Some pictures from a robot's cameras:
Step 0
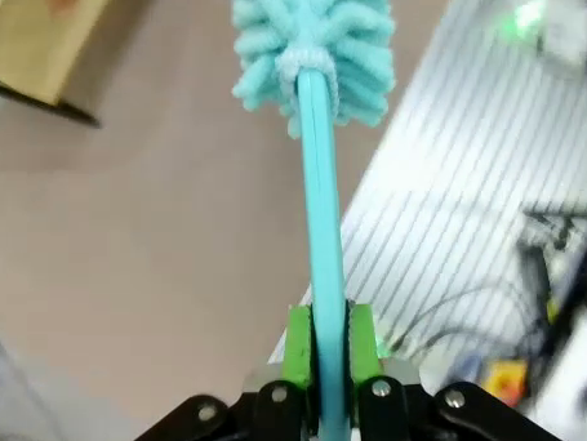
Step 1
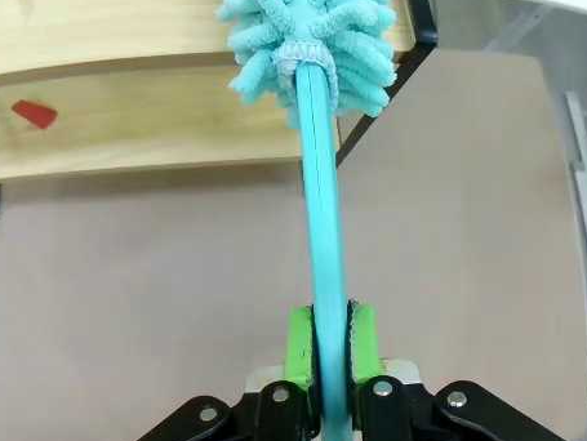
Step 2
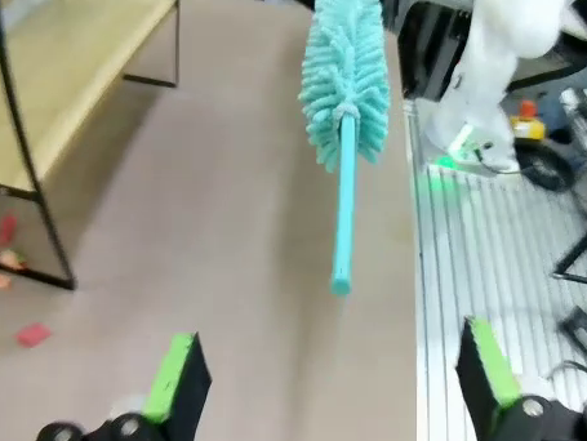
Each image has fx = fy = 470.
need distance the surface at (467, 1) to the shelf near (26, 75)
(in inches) Looks like 73.4 inches.
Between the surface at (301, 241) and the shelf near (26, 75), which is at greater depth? Probably the surface at (301, 241).
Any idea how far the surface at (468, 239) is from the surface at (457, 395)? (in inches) Looks like 12.6 inches.
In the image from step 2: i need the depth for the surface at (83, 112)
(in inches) It's roughly 16.9 inches from the lens.
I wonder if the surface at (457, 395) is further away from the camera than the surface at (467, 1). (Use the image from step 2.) no
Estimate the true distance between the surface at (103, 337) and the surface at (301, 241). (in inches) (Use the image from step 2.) Roughly 10.4 inches in a straight line.
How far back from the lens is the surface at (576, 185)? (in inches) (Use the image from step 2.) Depth: 39.2 inches.
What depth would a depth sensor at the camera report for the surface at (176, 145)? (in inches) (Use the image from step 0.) 26.6 inches, roughly.
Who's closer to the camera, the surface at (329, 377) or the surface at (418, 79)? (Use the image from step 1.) the surface at (329, 377)
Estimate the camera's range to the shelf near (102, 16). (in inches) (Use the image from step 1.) About 8.1 inches.
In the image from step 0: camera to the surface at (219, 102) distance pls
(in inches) Approximately 26.5 inches.
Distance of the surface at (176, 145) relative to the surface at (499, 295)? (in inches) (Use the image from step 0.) Best guess: 25.6 inches.
